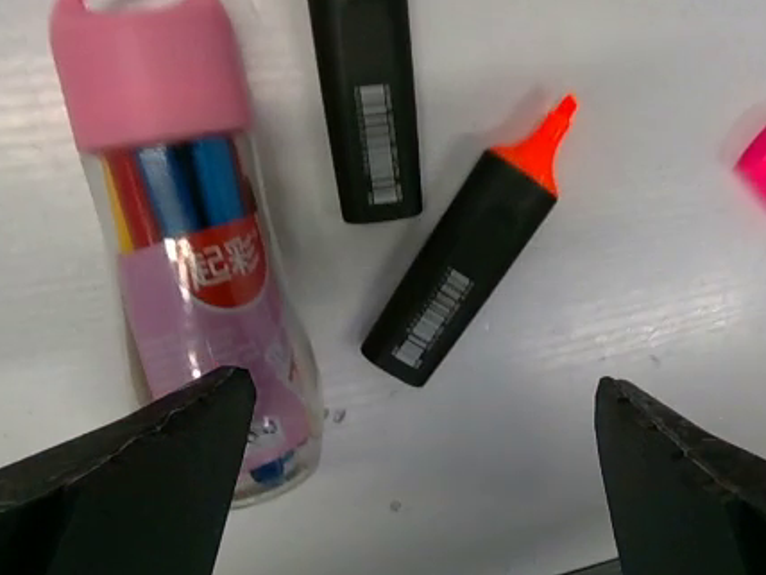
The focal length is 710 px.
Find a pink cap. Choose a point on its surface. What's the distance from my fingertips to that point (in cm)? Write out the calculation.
Where the fingertips would meet: at (418, 389), depth ≈ 14.9 cm
Pink cap: at (151, 76), depth ≈ 15.8 cm
Forward = object depth - fingertip depth = 15.8 - 14.9 = 0.9 cm
Right of the fingertips ≈ -6.1 cm
Down from the fingertips ≈ -7.0 cm
Total distance = √(forward² + right² + down²) = √(0.9² + (-6.1)² + (-7.0)²) = 9.3 cm
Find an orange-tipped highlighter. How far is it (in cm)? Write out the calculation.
Location: (509, 192)
Edge pixels: (390, 372), (573, 97)
Size in pixels = √((573 - 390)² + (372 - 97)²) = 330 px
Physical size ≈ 9.9 cm
Distance = focal length × physical size / size in pixels = 710 × 9.9 / 330 = 21.3 cm
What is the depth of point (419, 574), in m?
0.248
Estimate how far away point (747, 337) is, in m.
0.257
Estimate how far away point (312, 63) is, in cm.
20.0
